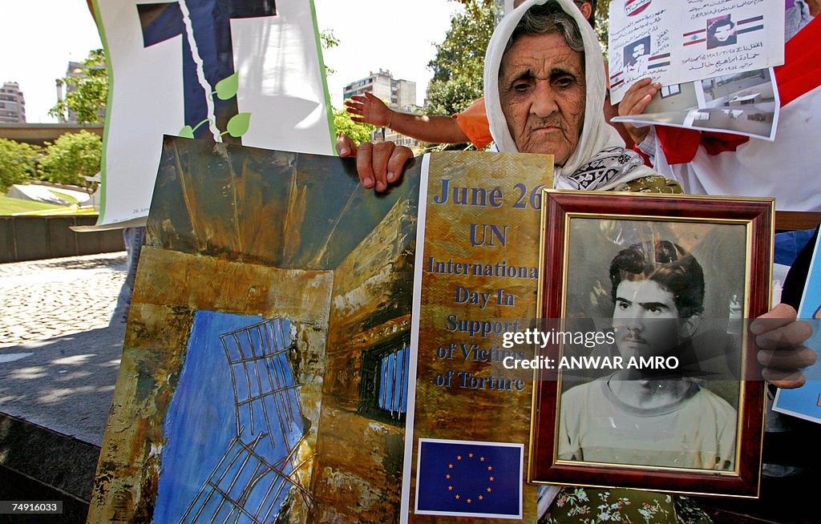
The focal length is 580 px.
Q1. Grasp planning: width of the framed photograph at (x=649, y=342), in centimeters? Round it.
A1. It measures about 22 cm.

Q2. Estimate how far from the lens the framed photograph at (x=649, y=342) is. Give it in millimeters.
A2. The framed photograph at (x=649, y=342) sits about 624 mm away.

